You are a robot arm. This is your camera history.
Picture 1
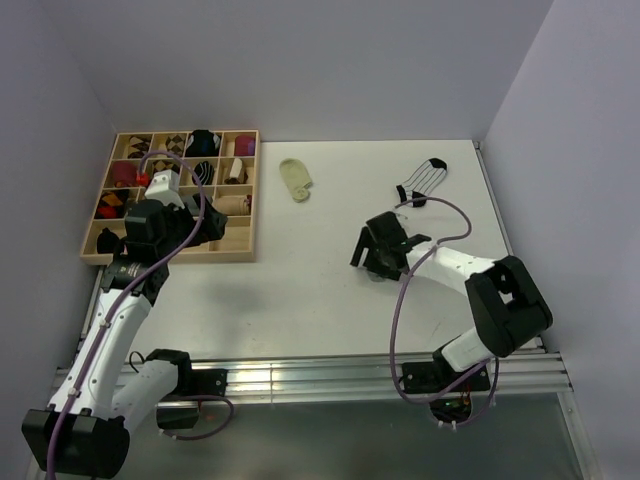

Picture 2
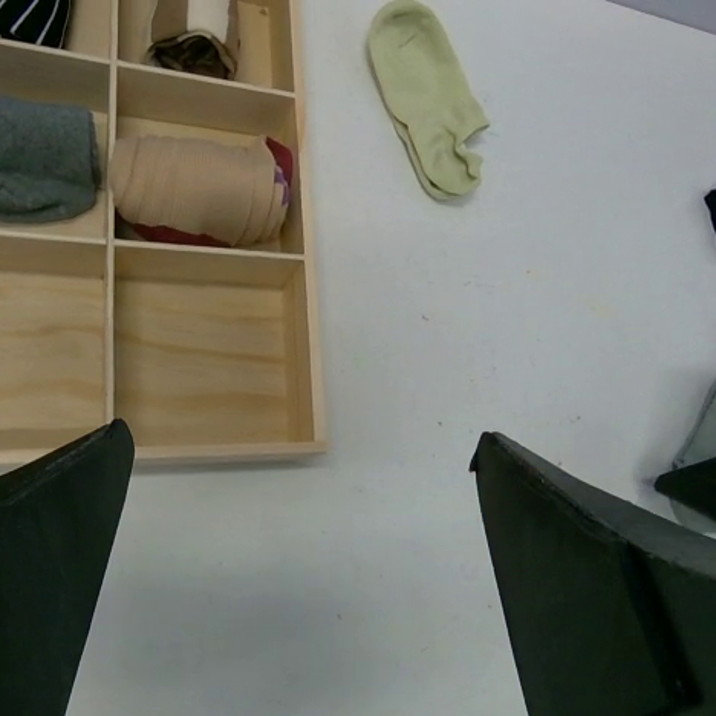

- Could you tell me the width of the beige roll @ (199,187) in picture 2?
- About 5.4 centimetres.
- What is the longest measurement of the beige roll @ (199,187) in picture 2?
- About 9.7 centimetres.
